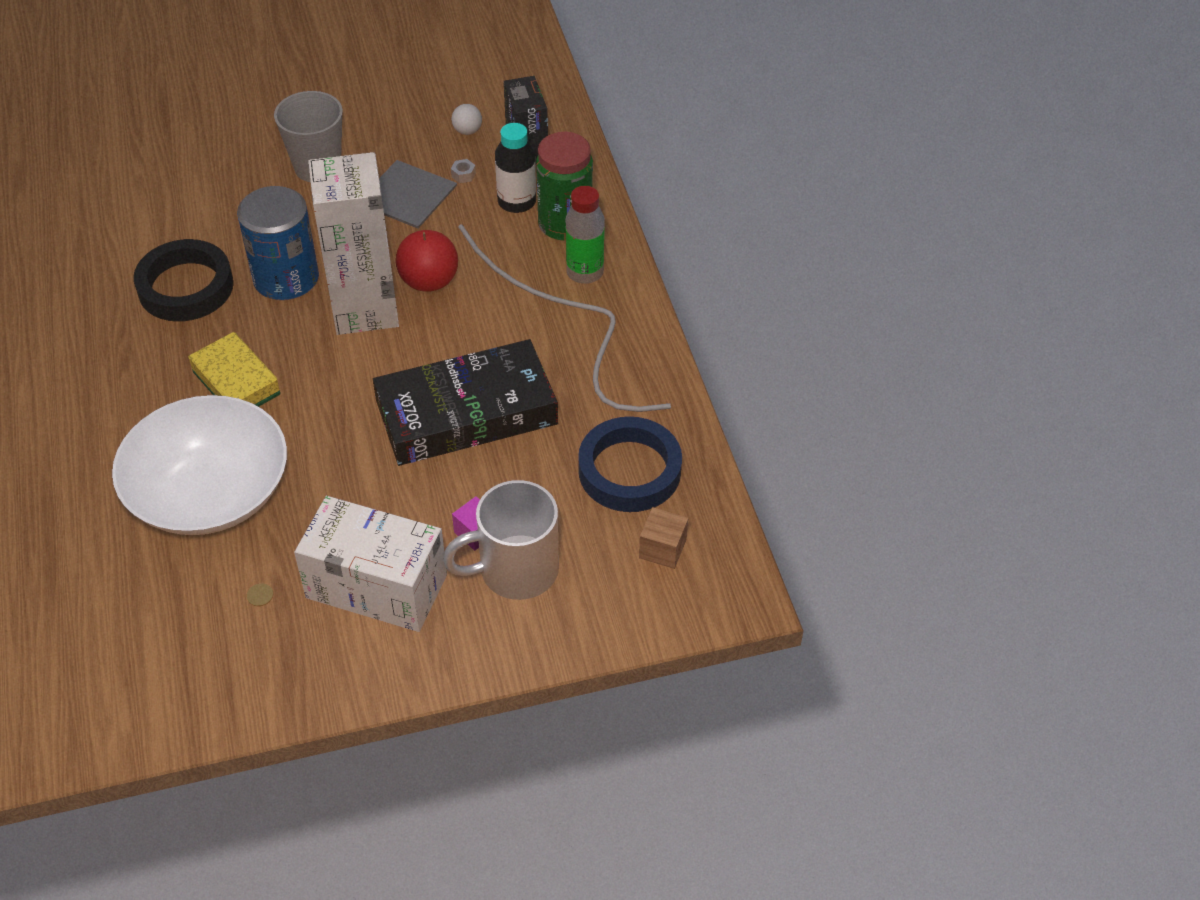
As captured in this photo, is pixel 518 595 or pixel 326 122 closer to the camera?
pixel 518 595

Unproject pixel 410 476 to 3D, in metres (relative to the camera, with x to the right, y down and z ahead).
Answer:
(-0.193, 0.027, 1.598)

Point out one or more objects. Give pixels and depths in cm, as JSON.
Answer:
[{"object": "bottle", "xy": [515, 170], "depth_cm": 179.3}]

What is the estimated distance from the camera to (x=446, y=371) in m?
1.64

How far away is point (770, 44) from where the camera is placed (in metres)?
3.36

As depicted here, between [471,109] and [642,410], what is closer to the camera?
[642,410]

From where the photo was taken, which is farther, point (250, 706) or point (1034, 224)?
point (1034, 224)

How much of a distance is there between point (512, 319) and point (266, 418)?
0.31m

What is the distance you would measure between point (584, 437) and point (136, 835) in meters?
1.05

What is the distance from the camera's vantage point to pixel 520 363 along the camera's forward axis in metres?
1.65

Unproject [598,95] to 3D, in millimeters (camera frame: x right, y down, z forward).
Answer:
(-3, -733, 3245)

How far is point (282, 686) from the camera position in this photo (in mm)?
1444

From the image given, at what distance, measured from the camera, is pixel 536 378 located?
1632mm

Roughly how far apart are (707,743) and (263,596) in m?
0.99

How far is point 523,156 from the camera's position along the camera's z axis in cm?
178.6

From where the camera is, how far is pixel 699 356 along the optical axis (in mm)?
2793

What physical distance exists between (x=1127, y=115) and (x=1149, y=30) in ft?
1.00

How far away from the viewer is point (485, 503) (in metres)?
1.48
